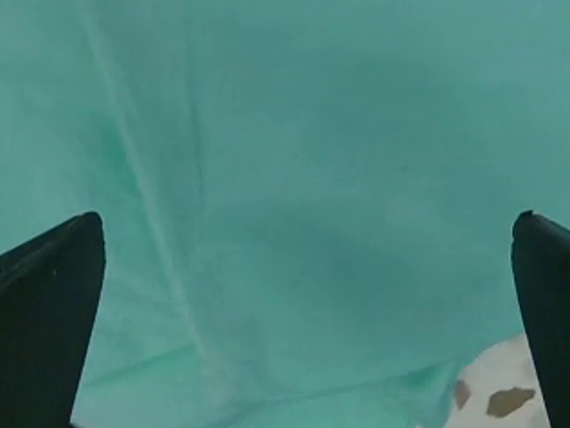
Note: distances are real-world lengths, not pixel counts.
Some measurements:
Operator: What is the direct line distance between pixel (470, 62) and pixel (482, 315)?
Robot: Approximately 100 millimeters.
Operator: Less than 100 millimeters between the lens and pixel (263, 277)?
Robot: Nope.
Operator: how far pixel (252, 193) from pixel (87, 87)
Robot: Approximately 73 millimeters.
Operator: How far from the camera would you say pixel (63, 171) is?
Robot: Approximately 274 millimeters.
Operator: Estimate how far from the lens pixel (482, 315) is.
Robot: Approximately 277 millimeters.
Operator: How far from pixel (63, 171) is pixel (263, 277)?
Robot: Approximately 87 millimeters.
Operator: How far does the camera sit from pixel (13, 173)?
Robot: Approximately 277 millimeters.
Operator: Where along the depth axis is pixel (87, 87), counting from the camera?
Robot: Approximately 260 millimeters.
